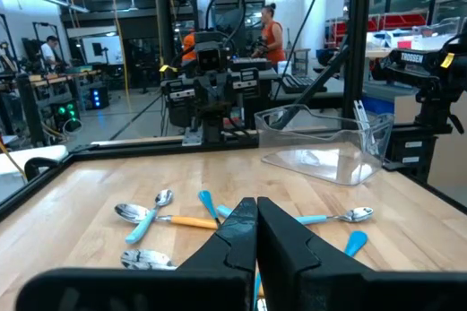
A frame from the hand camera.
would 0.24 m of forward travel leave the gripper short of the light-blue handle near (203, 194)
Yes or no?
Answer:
yes
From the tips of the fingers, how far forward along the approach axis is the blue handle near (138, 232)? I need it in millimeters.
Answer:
about 258 mm
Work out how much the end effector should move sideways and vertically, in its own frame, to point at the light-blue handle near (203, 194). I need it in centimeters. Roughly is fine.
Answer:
5 cm left, 17 cm down
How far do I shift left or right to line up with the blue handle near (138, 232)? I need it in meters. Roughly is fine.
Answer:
0.14 m left
